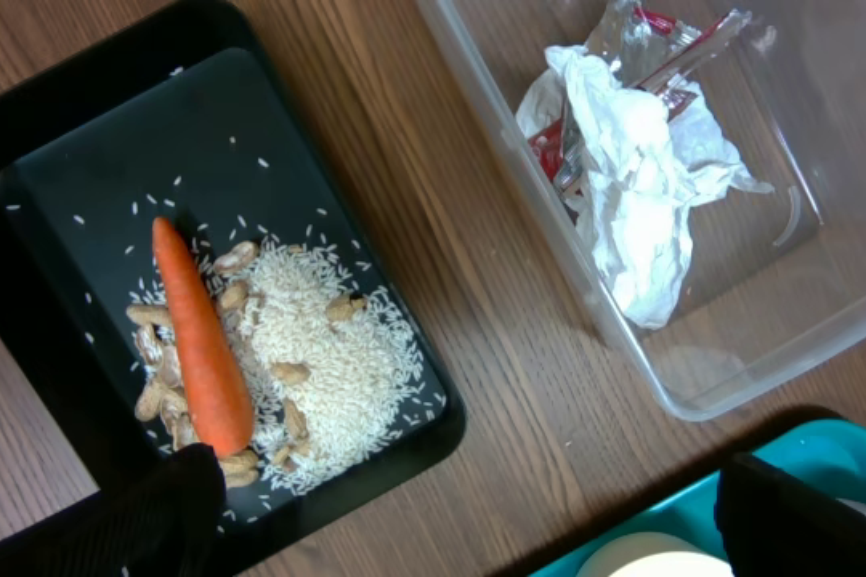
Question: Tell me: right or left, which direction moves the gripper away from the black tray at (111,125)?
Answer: right

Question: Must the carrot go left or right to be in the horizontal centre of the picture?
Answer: right

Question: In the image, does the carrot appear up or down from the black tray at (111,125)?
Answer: down

